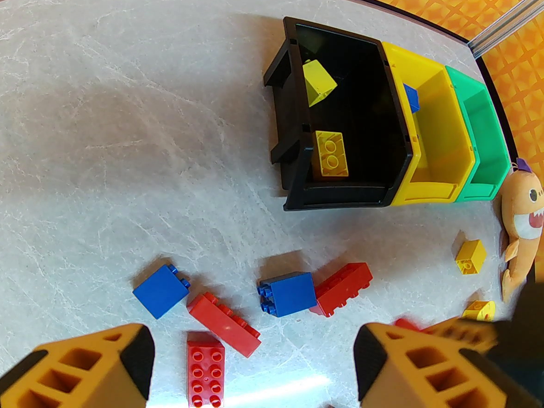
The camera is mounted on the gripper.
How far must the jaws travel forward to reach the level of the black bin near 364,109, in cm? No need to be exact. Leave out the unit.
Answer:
26
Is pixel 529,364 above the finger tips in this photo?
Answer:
no
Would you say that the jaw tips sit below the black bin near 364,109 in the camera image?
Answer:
yes
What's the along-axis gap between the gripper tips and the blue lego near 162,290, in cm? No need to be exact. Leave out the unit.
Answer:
12
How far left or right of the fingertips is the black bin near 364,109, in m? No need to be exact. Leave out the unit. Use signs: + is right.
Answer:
0.15
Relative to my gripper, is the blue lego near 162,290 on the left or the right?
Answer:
left
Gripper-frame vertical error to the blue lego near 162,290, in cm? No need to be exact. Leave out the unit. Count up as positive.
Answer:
-11
